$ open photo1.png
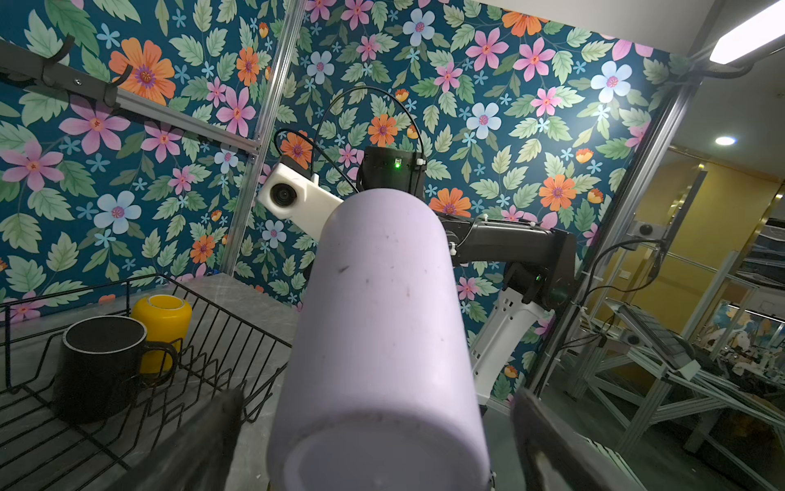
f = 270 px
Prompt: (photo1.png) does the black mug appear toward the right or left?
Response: left

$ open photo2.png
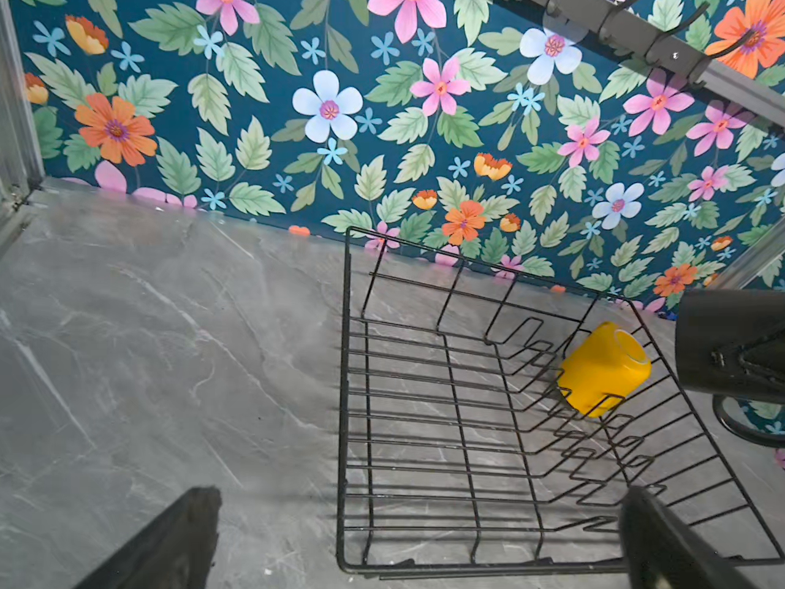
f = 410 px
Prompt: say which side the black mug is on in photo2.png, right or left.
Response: right

